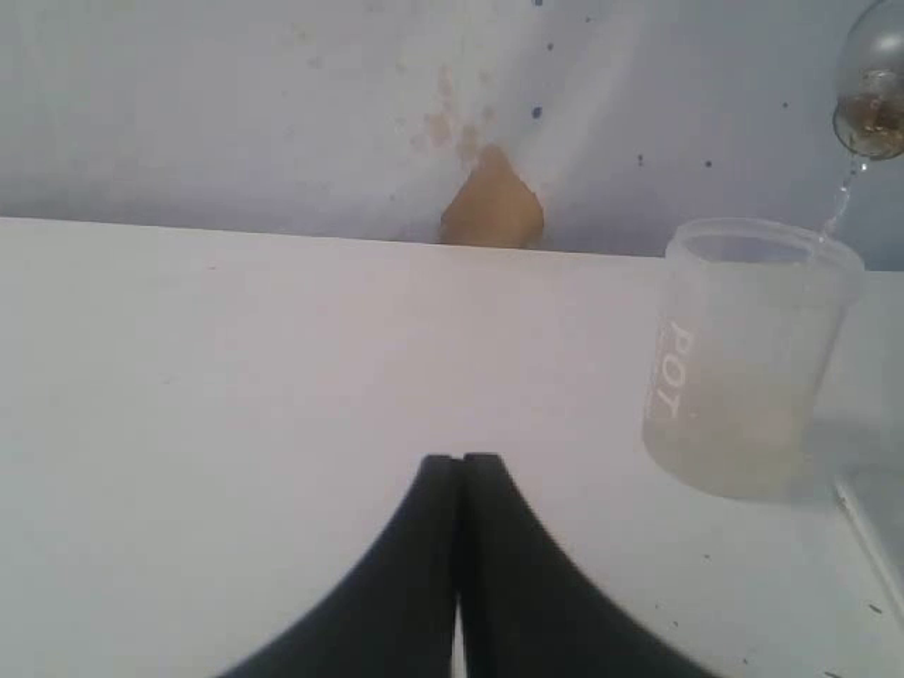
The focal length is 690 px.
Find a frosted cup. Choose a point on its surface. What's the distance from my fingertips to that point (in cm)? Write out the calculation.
Where the fingertips would meet: pixel (459, 493), depth ≈ 12.0 cm
Frosted cup: pixel (749, 370), depth ≈ 35.7 cm
Ahead = object depth - fingertip depth = 35.7 - 12.0 = 23.7 cm
Right of the fingertips ≈ 15.1 cm
Down from the fingertips ≈ 0.0 cm
Distance = sqrt(ahead^2 + right^2 + down^2) = sqrt(23.7^2 + 15.1^2 + 0.0^2) = 28.1 cm
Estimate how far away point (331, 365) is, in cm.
48.3
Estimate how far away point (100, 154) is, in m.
0.668
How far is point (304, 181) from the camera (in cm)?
68.0
